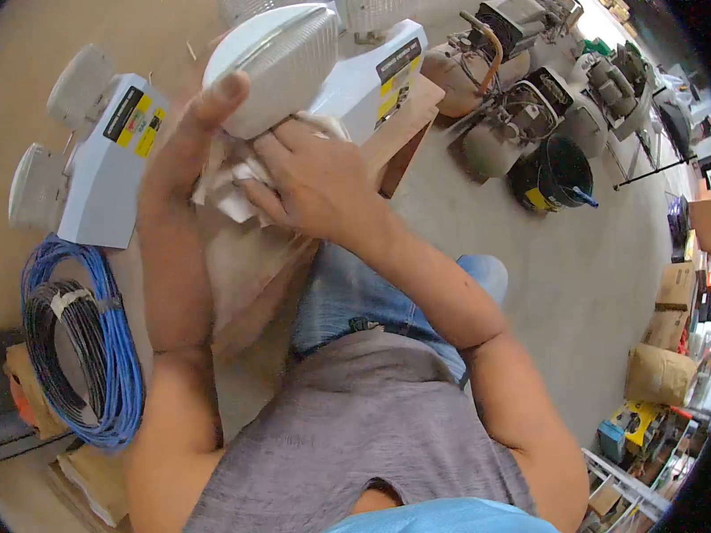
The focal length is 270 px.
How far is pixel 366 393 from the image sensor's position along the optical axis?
1.010ft

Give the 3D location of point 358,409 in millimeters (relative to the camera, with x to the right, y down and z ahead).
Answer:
(6, 158, 274)

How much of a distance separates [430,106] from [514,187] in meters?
0.765

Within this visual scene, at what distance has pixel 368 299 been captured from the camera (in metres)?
0.512

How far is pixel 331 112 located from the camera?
0.239 metres

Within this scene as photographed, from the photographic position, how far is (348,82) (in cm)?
23.2

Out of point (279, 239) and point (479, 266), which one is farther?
point (479, 266)

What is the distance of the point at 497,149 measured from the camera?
0.862m

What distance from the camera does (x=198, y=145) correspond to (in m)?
0.138

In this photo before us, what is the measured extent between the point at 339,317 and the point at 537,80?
95.9 centimetres

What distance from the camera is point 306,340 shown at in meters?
0.489

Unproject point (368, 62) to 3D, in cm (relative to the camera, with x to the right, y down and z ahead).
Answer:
(2.0, -21.6, 23.0)

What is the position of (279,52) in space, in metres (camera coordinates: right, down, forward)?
(-0.043, -0.133, 0.125)

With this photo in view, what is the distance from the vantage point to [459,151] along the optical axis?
0.977m

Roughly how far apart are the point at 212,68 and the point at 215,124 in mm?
43

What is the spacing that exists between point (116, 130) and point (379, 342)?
517mm

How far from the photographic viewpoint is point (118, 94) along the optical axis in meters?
0.215

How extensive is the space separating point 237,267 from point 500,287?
1.851 feet

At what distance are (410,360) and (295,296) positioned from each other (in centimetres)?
25.1
